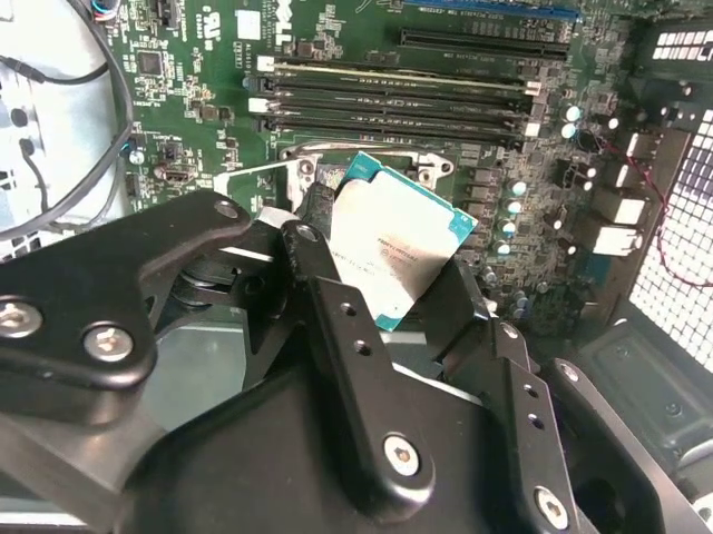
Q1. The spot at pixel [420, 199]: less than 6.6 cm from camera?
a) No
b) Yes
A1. a) No

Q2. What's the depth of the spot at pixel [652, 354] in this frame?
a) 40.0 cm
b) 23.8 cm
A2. b) 23.8 cm

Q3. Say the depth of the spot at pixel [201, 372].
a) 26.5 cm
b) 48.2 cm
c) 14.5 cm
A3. a) 26.5 cm

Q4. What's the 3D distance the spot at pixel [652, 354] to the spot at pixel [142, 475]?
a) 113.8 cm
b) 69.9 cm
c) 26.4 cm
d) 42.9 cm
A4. c) 26.4 cm

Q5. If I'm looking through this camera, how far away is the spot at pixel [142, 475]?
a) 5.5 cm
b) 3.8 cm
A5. a) 5.5 cm

